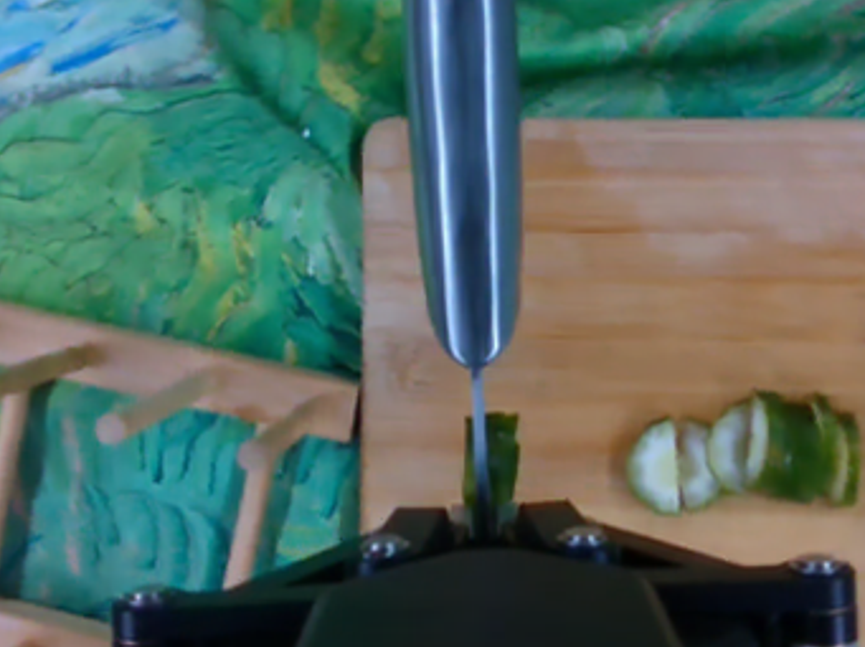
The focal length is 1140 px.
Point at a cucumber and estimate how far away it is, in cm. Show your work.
Position in the image: (650, 468)
Endpoints: (649, 425), (656, 512)
Size in the image = sqrt((656 - 649)**2 + (512 - 425)**2) = 87 px
True size ~ 3.0 cm
Distance = focal length * true size / size in the image = 1140 * 3.0 / 87 = 39.3 cm
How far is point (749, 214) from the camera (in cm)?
40.6
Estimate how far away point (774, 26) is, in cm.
39.4
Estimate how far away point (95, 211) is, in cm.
43.4
